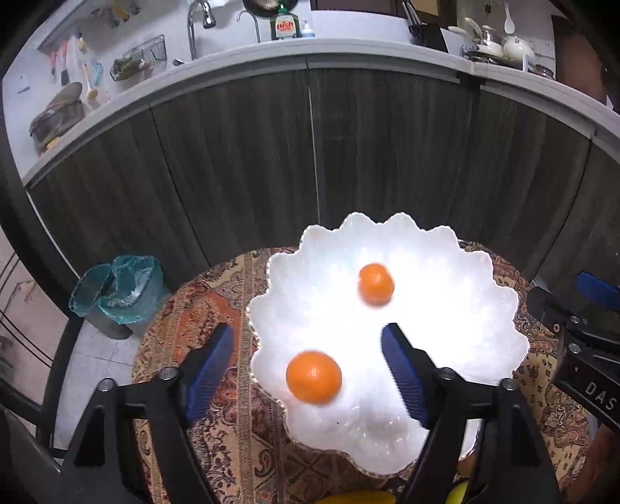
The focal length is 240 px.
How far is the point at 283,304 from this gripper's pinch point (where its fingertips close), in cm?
11.6

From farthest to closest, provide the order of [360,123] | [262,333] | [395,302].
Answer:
[360,123], [395,302], [262,333]

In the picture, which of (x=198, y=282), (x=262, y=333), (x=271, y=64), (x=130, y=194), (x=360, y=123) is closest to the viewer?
(x=262, y=333)

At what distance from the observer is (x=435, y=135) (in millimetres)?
507

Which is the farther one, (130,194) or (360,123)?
(130,194)

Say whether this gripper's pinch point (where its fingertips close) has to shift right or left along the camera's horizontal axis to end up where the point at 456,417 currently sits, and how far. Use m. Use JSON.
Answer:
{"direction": "right", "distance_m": 0.043}

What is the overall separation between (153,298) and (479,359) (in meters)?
0.880

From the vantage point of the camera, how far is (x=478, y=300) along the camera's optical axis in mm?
228

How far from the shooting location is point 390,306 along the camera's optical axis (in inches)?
10.63

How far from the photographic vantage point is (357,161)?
571 millimetres

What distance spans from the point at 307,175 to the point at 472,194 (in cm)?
47.3

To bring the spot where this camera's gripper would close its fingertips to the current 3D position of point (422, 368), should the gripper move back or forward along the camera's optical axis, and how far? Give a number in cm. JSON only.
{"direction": "back", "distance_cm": 5.8}

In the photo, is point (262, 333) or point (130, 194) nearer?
point (262, 333)

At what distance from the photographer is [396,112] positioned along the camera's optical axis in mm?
472

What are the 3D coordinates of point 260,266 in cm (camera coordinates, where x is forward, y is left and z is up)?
(33.9, 6.8, -0.5)

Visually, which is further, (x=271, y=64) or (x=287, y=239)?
(x=287, y=239)

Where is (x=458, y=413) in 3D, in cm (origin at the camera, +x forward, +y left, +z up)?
(4.9, -4.4, -4.4)

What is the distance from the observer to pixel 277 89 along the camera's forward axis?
1.411ft

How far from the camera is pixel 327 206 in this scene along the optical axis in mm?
668

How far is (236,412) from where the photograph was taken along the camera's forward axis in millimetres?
198

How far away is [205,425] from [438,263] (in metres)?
0.327

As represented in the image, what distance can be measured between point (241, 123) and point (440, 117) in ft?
1.666

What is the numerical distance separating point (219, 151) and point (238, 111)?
0.116 m

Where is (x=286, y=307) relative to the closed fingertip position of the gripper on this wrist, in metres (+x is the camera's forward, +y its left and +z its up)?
(0.115, 0.021, -0.011)

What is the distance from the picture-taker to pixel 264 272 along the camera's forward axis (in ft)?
1.082

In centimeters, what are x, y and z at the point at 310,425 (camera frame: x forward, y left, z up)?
(15.4, -0.2, -12.6)

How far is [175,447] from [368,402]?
203 millimetres
